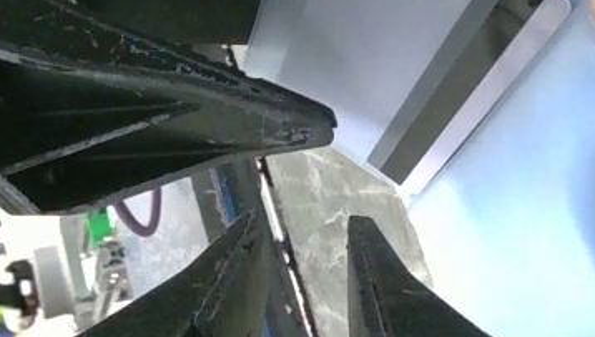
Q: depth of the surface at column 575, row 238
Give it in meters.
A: 0.162 meters
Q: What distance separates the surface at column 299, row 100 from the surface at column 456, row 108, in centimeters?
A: 4.1 centimeters
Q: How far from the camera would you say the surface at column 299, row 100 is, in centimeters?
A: 17.3 centimeters
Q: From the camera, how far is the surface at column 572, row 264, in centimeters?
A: 16.5 centimeters
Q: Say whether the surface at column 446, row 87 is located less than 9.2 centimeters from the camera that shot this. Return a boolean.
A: False
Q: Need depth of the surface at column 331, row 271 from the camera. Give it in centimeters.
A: 29.9 centimeters
